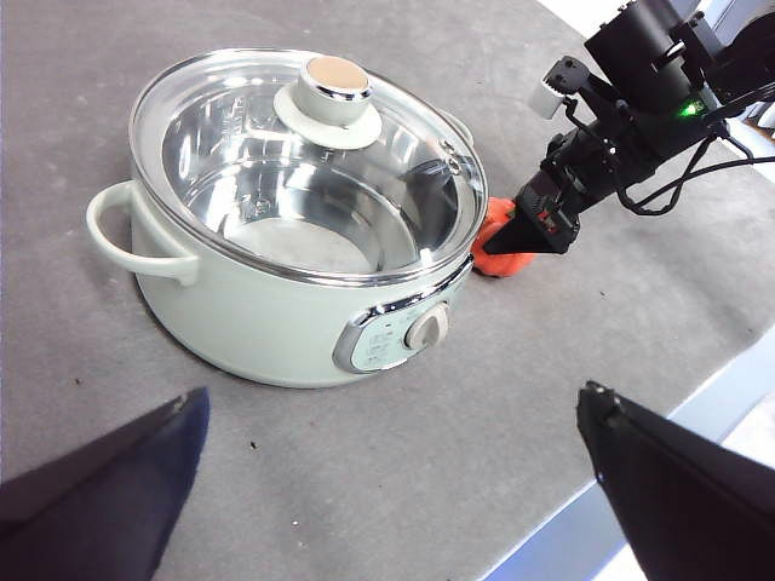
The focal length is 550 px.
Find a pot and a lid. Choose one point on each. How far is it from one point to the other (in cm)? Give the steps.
Pot: pixel (305, 202), depth ~ 50.3 cm
Lid: pixel (351, 199), depth ~ 49.5 cm
Gap in the image plane ~ 4.3 cm
Depth gap = 50.3 - 49.5 = 0.8 cm
Total distance = sqrt(gap in the image plane**2 + depth gap**2) = sqrt(4.3**2 + 0.8**2) = 4.4 cm
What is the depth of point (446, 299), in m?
0.375
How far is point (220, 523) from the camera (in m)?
0.339
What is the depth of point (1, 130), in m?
0.493
